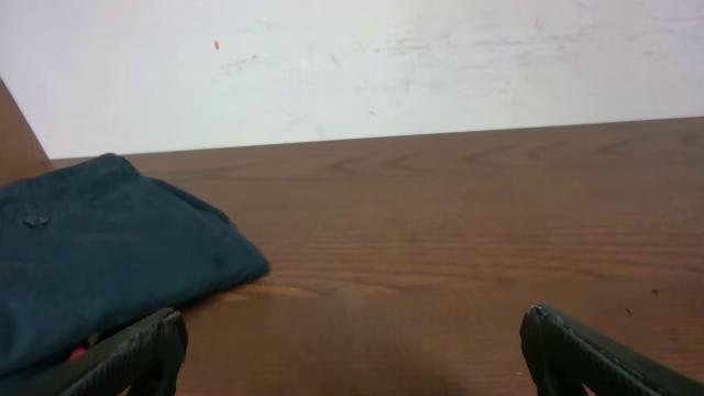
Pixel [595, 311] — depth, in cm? Seen from the camera, pixel [595, 311] lies at a depth of 29 cm.
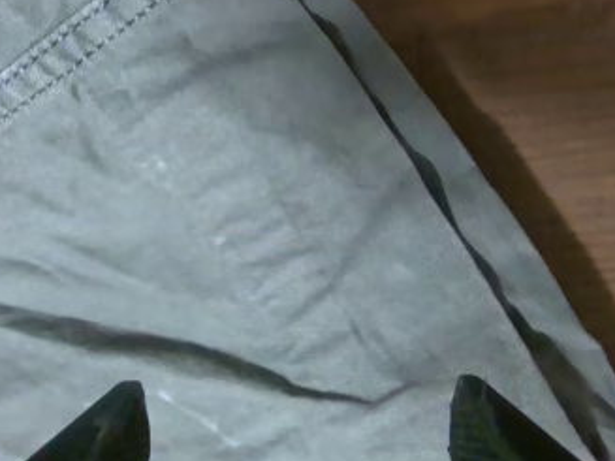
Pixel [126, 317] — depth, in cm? Seen from the camera, pixel [126, 317] lies at a depth of 19 cm.
